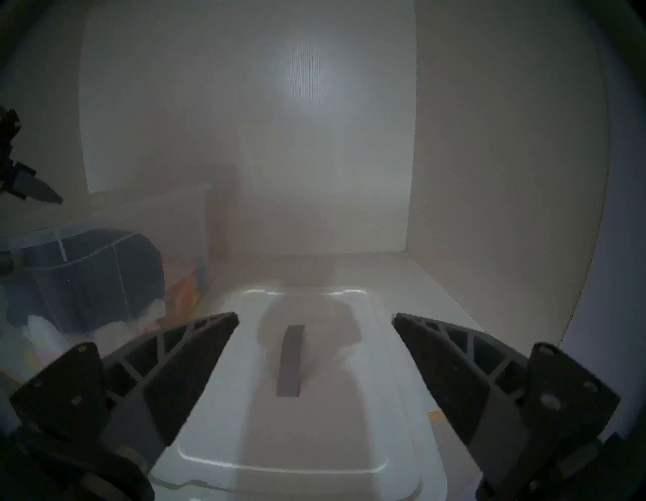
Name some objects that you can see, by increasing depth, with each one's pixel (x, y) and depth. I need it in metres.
- white plastic lid: [347, 432]; 0.227 m
- gray strip: [288, 385]; 0.278 m

